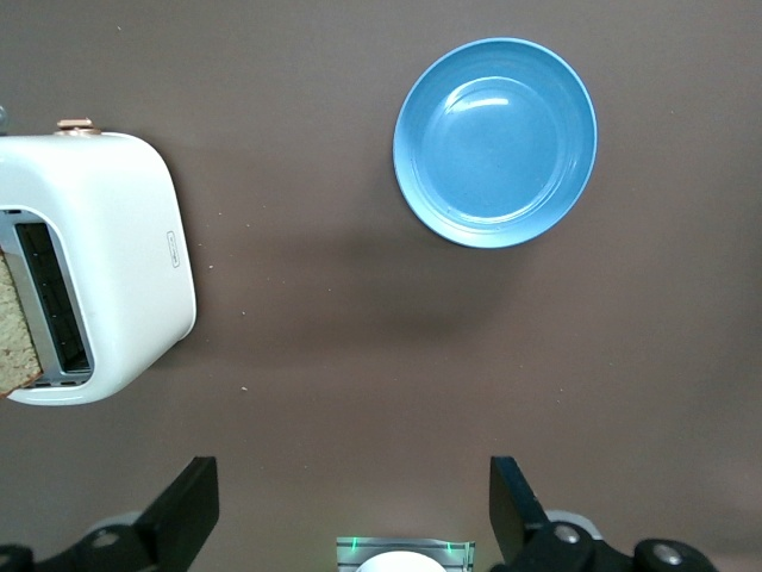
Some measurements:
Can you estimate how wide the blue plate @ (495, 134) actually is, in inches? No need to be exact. The blue plate @ (495, 134) is approximately 8 inches in width.
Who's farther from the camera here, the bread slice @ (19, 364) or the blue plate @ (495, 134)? As for the bread slice @ (19, 364) and the blue plate @ (495, 134), the farther away is the blue plate.
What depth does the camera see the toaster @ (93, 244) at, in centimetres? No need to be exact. The depth of the toaster @ (93, 244) is 36 centimetres.
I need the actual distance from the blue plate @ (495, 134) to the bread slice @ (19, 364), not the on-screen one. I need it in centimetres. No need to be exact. The estimated distance from the bread slice @ (19, 364) to the blue plate @ (495, 134) is 47 centimetres.
